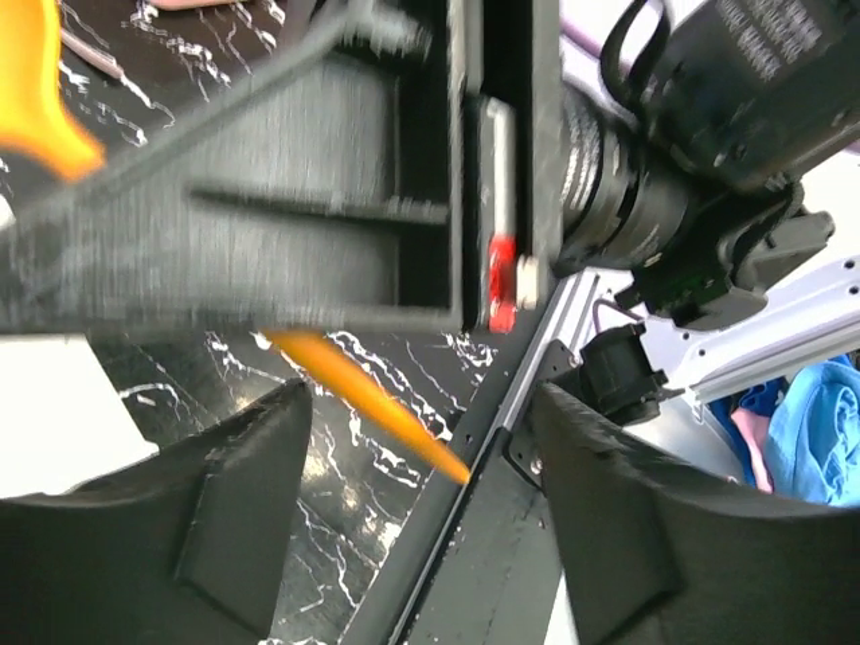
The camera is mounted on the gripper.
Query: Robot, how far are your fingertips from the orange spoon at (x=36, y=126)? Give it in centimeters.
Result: 10.4 cm.
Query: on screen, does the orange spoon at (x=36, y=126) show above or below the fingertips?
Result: Above.
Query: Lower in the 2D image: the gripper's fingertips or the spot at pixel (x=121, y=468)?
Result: The spot at pixel (x=121, y=468).
